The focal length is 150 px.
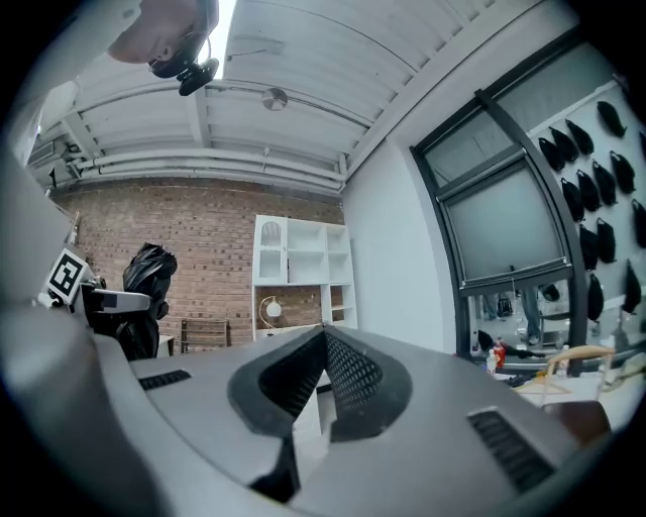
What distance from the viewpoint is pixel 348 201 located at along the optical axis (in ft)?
7.076

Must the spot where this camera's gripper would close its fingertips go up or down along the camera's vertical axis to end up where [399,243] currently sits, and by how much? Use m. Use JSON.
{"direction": "up", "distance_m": 0.142}

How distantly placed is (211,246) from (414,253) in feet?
6.584

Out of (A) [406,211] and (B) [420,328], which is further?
(A) [406,211]

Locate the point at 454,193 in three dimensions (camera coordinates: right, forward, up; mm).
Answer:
(1131, 1040, 524)

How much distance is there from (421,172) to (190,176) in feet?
9.077

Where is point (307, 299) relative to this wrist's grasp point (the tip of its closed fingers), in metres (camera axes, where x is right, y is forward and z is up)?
(-0.195, 1.617, -0.481)

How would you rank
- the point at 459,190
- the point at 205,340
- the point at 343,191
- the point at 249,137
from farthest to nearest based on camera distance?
the point at 343,191 → the point at 249,137 → the point at 205,340 → the point at 459,190

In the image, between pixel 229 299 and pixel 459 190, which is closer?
pixel 459 190

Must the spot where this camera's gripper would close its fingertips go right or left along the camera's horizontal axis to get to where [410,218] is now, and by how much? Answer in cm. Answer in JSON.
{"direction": "right", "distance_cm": 74.9}

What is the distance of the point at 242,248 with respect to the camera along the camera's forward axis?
157.8 cm

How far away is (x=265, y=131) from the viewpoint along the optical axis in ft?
4.950

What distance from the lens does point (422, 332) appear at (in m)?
1.004

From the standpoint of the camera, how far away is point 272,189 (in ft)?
6.308

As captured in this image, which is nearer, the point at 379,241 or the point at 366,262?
the point at 379,241

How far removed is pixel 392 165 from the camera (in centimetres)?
138.5

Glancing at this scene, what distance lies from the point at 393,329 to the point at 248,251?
1693mm

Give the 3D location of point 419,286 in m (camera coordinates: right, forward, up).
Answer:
(0.757, 1.093, -0.262)

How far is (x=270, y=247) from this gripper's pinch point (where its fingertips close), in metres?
1.359

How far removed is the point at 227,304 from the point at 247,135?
2.011m

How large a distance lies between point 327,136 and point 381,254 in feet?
5.236

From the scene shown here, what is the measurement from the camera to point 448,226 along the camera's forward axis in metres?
1.106

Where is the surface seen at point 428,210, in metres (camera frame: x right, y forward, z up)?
(0.896, 1.146, 0.372)

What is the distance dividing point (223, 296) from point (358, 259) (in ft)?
5.230

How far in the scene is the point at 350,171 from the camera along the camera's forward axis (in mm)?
1962

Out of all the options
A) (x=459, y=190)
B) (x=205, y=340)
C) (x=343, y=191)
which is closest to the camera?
(x=459, y=190)

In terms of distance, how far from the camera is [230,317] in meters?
1.350
